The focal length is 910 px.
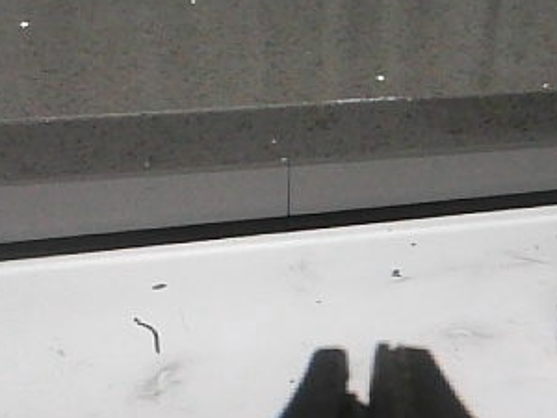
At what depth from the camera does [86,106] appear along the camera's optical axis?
0.561 m

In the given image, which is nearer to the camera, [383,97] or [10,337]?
[10,337]

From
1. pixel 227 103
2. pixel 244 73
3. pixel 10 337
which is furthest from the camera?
pixel 244 73

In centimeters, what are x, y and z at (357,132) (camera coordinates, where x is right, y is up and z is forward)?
(5.0, 4.9, 57.9)

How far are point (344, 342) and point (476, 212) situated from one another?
0.559 feet

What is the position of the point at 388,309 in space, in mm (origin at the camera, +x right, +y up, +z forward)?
(66, -60, 542)

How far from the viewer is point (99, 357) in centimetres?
51.3

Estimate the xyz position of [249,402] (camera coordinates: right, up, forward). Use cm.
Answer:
(-1.5, -10.0, 47.9)

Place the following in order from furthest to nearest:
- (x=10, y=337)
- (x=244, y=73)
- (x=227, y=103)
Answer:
(x=244, y=73), (x=227, y=103), (x=10, y=337)

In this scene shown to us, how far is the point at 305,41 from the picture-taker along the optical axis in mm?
650

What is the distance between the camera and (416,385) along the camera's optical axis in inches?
4.23

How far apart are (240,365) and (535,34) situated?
0.343 metres

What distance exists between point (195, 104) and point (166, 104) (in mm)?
18

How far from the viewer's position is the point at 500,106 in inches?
22.94

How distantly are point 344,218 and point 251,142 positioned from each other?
92 millimetres

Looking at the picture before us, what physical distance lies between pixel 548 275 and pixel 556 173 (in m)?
0.095

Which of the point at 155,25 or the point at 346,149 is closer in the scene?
the point at 346,149

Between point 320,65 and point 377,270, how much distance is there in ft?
0.477

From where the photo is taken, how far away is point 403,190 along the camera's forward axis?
0.616 metres

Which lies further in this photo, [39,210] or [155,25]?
[155,25]

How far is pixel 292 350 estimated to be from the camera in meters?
0.514

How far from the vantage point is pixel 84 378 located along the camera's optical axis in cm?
49.9

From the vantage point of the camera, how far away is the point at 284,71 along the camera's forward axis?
606 millimetres
